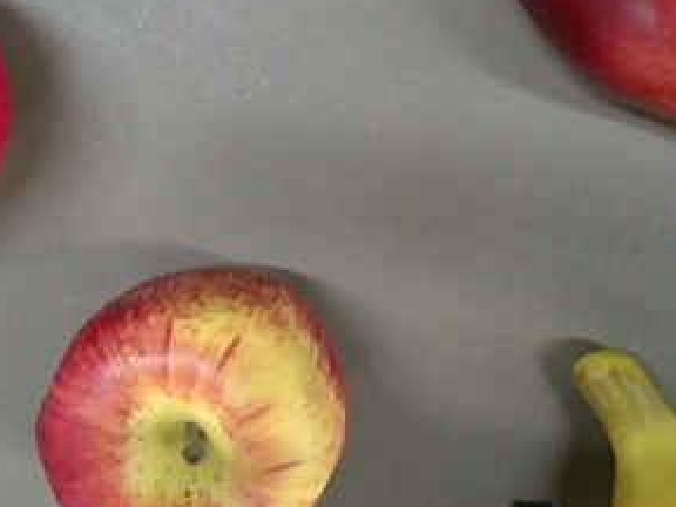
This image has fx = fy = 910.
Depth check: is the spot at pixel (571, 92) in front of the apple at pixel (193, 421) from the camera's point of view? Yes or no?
no
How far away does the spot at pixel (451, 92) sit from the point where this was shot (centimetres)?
25.4 cm
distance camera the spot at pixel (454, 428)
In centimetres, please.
26.9 cm
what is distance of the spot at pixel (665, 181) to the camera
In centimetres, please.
25.9 cm
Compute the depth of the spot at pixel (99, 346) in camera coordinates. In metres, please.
0.206 m
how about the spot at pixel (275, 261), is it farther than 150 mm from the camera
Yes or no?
yes
